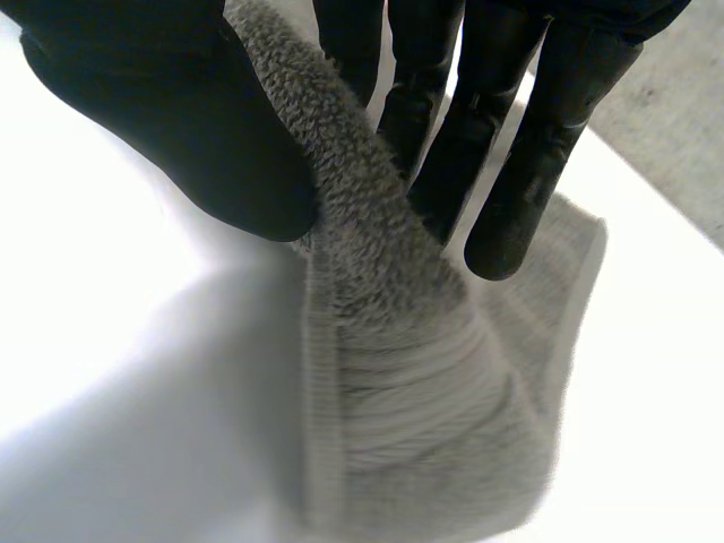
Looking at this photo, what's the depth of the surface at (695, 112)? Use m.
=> 0.553 meters.
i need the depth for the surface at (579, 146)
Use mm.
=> 583 millimeters.
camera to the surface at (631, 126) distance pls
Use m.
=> 0.601 meters.
